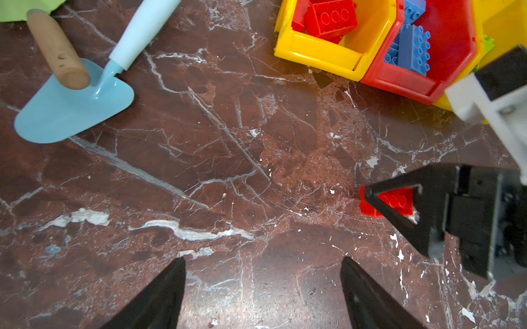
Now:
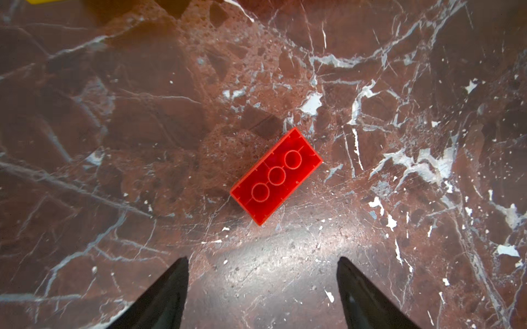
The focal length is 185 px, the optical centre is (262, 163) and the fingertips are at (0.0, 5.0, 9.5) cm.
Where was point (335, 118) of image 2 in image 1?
[382, 175]
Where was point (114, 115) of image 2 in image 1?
[273, 116]
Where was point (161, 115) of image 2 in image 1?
[296, 128]
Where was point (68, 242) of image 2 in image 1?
[218, 170]
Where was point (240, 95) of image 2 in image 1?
[338, 138]
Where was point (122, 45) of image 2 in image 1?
[290, 86]
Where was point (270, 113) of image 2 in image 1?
[350, 155]
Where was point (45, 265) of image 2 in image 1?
[199, 177]
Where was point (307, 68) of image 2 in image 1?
[374, 142]
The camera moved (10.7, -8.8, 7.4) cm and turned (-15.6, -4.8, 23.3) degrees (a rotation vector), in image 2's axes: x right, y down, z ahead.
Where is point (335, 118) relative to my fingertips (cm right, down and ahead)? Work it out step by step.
In image 1: (382, 175)
Lens distortion: small
With the camera's turn undone = (382, 175) rotated by (15.6, 4.8, -23.3) degrees = (396, 66)
Shift in x = 396 - 335 = 61 px
Pixels from centre = 396 - 262 = 134 px
Depth = (focal length × move right - pixels from centre × move ahead) / shift = (185 × 10.7 - 134 × 7.4) / 61 = (1979.5 - 991.6) / 61 = 987.9 / 61 = 16.2 cm
Right of the camera ≈ 6.5 cm
Down from the camera ≈ -3.7 cm
From the fingertips = (right, down, depth) - fingertips = (6.5, -3.7, 16.2) - (0.0, 5.0, 9.5) = (6.5, -8.7, 6.7) cm
Is that point where the fingertips would close? no
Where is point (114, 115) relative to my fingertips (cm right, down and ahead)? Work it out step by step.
In image 1: (273, 116)
Lens distortion: small
With the camera's turn undone = (273, 116) rotated by (15.6, 4.8, -23.3) degrees = (258, 54)
Shift in x = 258 - 114 = 144 px
Pixels from centre = 258 - 262 = -4 px
Depth = (focal length × move right - pixels from centre × move ahead) / shift = (185 × 10.7 - (-4) × 7.4) / 144 = (1979.5 - (-29.6)) / 144 = 2009.1 / 144 = 14.0 cm
Right of the camera ≈ -11.2 cm
Down from the camera ≈ -3.4 cm
From the fingertips = (right, down, depth) - fingertips = (-11.2, -3.4, 14.0) - (0.0, 5.0, 9.5) = (-11.2, -8.4, 4.5) cm
Is that point where the fingertips would close? no
